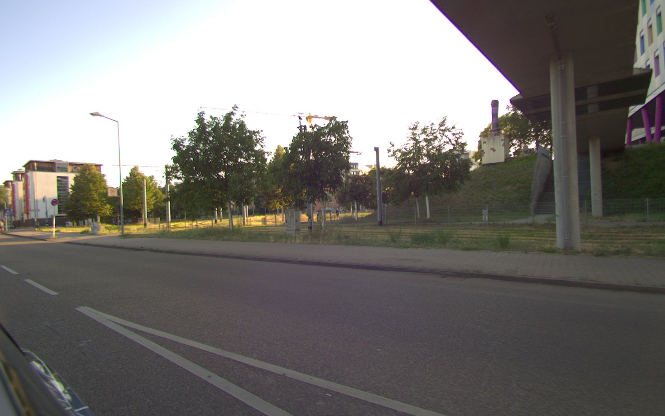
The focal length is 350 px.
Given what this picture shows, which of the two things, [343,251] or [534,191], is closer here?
[343,251]

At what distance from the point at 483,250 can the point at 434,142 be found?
17359mm

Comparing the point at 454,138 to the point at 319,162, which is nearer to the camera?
the point at 319,162

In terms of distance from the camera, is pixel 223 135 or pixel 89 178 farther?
pixel 89 178

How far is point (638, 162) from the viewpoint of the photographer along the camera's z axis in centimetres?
2889

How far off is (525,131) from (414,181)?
19.5 meters

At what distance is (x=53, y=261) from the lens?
43.2ft

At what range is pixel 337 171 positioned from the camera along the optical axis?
17.6 m

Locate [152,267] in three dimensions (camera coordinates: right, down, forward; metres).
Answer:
(-5.56, 1.86, 10.95)

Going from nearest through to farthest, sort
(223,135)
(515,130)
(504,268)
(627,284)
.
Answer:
(627,284), (504,268), (223,135), (515,130)

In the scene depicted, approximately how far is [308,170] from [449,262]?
8538mm

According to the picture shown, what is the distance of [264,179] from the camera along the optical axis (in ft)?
70.9

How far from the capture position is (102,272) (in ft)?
32.9

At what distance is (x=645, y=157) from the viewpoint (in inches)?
1152

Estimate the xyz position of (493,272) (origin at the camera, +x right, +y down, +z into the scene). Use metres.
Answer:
(3.86, 1.47, 8.02)

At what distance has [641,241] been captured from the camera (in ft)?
44.5

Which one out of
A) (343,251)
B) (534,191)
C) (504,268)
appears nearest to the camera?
(504,268)

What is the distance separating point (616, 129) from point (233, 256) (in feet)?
82.9

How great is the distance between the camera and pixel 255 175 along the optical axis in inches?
803

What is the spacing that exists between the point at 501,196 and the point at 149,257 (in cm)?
3133

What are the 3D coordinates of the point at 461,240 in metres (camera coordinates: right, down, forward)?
(6.46, 1.58, 16.71)

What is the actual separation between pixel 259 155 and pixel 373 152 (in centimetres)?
870

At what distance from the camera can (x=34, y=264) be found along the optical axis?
12427 mm
